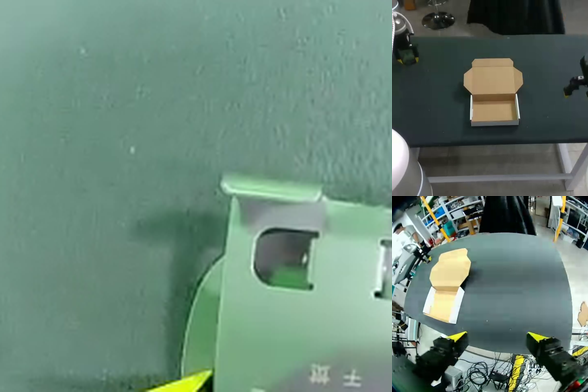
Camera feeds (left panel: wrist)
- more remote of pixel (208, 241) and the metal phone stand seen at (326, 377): pixel (208, 241)
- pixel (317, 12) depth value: 12 cm
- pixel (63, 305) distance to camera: 13 cm
